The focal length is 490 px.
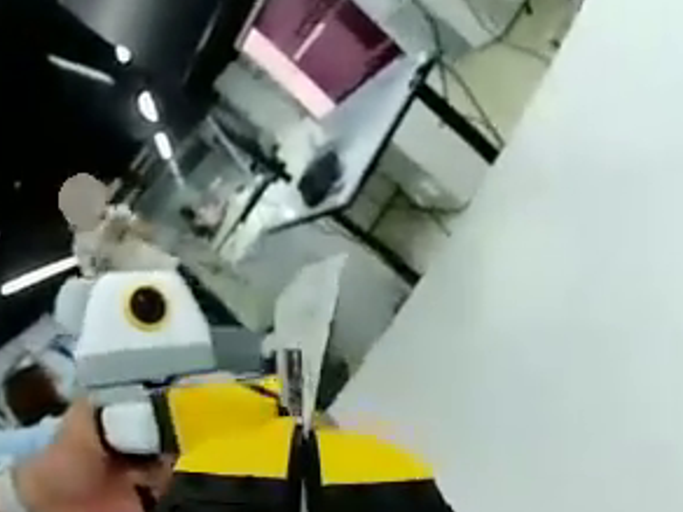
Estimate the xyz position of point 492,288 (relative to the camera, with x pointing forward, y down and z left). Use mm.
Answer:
(430, 31, -135)

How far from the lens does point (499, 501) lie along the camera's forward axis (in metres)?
0.271

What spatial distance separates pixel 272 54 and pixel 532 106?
0.471m

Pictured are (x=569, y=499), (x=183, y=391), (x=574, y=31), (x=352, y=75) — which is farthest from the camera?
(x=352, y=75)

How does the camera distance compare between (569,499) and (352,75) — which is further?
(352,75)

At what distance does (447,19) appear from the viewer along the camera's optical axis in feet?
11.148

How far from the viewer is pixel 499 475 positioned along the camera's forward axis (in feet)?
0.940

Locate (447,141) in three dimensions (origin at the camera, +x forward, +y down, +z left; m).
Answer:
(2.039, -0.479, -0.460)

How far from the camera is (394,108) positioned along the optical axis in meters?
0.621

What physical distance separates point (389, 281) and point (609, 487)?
172.8cm

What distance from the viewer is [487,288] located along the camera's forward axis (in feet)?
1.441

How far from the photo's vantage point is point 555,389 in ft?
0.973

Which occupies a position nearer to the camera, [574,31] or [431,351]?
[431,351]

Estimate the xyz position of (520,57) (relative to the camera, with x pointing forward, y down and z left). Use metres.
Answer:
(2.811, -1.222, -1.161)

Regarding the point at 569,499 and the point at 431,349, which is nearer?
the point at 569,499

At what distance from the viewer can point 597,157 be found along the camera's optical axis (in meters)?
0.402

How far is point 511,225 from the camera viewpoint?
0.470 metres

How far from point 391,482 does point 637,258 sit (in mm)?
286

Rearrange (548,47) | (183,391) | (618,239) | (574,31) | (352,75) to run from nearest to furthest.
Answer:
1. (183,391)
2. (618,239)
3. (574,31)
4. (352,75)
5. (548,47)

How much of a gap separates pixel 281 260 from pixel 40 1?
92.72 inches

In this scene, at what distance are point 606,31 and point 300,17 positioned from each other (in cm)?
44.9

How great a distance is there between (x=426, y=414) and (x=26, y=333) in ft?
18.747

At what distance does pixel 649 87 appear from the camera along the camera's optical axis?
377 mm
